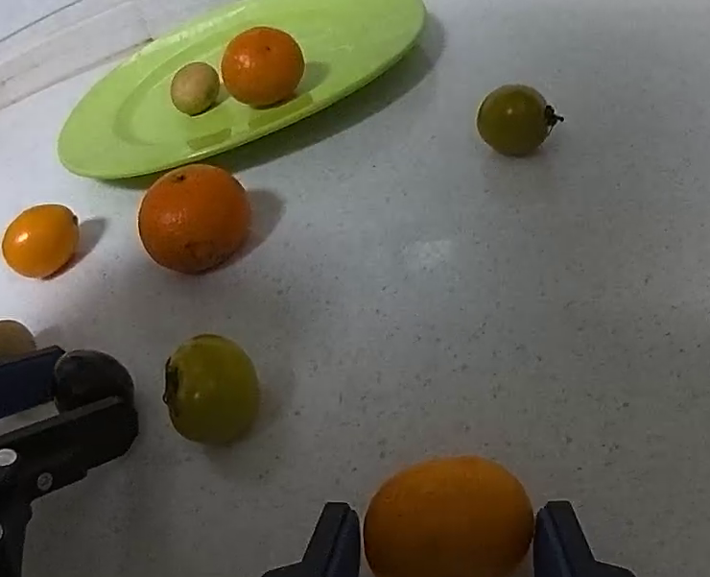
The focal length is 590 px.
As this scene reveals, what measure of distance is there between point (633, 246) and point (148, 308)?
0.557 ft

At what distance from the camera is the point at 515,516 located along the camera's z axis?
104mm

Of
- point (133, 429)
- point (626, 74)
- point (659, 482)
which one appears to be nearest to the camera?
point (659, 482)

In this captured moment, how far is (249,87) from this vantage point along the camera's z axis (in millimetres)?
267

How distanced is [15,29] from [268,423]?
1.631 ft

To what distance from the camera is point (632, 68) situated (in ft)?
0.823

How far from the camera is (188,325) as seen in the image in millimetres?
197

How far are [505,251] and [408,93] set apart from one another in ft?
0.393

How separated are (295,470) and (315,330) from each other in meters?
0.047

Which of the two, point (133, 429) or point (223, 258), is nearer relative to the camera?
point (133, 429)

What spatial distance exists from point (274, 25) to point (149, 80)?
89mm

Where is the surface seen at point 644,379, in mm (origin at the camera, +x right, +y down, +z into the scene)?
(75, 23, 140)

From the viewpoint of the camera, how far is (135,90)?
345mm

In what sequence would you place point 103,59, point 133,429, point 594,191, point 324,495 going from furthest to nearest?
point 103,59
point 594,191
point 133,429
point 324,495

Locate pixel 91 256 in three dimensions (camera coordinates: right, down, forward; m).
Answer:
(-0.118, -0.016, 0.246)

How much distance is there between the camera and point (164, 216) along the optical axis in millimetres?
198

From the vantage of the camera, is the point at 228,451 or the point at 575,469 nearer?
the point at 575,469

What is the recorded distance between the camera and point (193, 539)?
5.61 inches

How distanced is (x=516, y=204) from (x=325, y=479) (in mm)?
114

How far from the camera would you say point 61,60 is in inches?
17.94

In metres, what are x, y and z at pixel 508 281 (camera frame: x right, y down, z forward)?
(0.046, -0.002, 0.175)

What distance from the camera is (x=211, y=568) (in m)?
0.135

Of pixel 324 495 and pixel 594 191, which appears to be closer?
pixel 324 495
